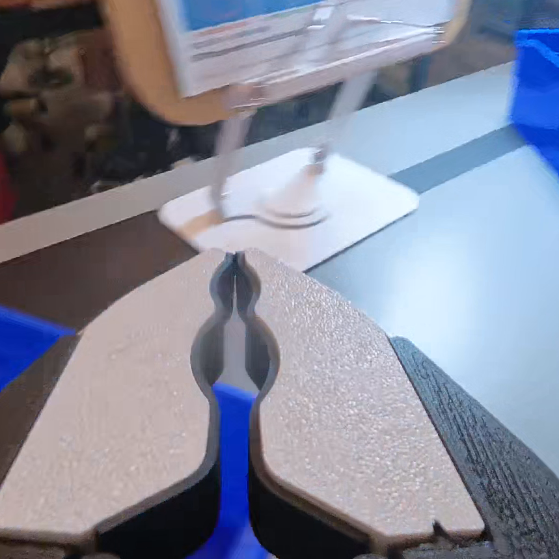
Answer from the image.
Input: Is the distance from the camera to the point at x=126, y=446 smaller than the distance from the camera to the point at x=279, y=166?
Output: Yes
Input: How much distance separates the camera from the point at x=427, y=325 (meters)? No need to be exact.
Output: 0.42 m
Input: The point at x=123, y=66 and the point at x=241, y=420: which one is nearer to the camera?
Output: The point at x=241, y=420
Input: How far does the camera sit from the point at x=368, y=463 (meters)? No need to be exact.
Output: 0.07 m
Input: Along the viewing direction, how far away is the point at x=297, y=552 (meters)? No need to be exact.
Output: 0.07 m
